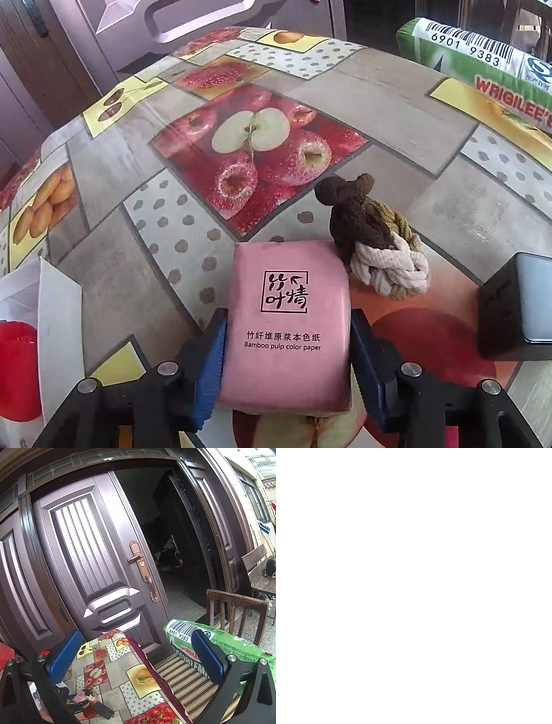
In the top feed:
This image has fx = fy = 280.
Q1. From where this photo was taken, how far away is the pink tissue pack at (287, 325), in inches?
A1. 3.9in

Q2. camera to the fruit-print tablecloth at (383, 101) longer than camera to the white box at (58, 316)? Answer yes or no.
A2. Yes

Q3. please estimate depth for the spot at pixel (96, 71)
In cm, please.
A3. 48.2cm

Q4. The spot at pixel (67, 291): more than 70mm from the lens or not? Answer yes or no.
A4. Yes

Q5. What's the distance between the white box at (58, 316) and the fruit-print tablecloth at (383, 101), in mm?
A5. 286mm

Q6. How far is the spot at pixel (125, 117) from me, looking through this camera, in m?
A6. 0.293m

